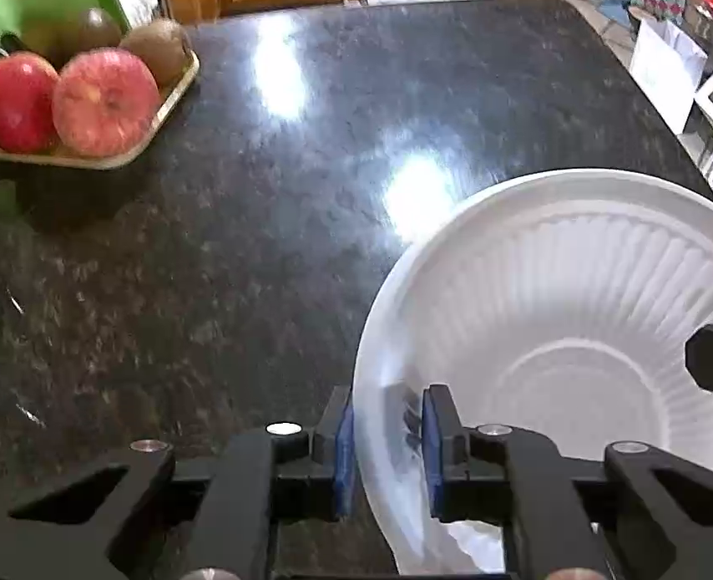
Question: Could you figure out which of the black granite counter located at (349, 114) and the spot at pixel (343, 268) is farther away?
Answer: the black granite counter located at (349, 114)

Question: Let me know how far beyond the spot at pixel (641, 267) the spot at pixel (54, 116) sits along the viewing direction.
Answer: approx. 21.7 cm

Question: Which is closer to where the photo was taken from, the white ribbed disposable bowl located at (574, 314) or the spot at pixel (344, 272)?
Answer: the white ribbed disposable bowl located at (574, 314)

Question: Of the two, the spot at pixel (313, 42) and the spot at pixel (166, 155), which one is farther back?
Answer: the spot at pixel (313, 42)

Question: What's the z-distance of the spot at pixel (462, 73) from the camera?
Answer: approx. 48.4 cm

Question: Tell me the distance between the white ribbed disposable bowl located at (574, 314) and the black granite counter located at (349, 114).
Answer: approx. 31.5 cm

